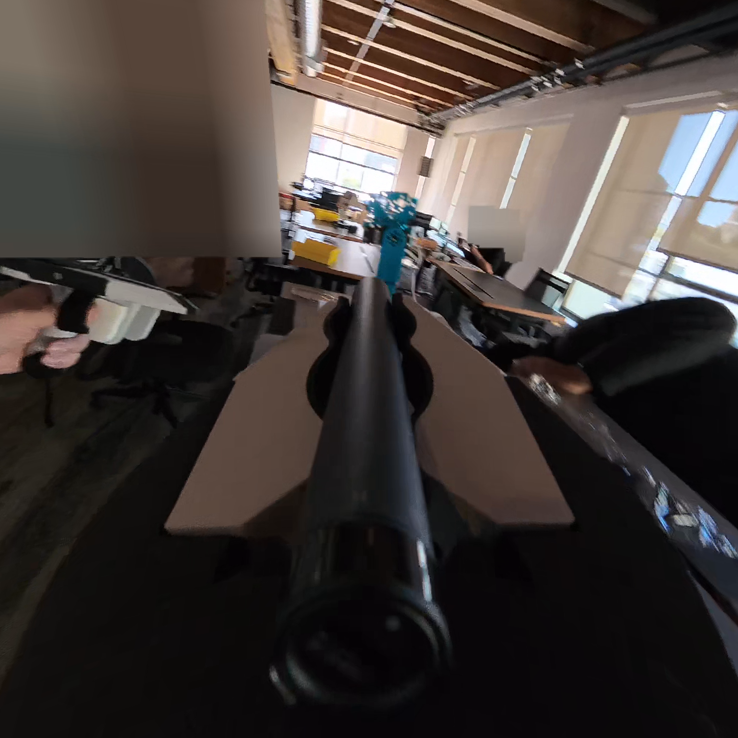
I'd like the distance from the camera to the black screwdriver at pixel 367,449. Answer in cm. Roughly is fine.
6 centimetres.
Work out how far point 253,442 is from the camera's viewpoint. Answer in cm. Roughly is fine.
8 centimetres or so.
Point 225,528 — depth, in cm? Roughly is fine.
7 centimetres or so.
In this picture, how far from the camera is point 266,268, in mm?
Somewhere near 2854 millimetres.
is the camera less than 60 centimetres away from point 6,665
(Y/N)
N
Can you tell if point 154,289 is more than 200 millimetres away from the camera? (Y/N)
Y
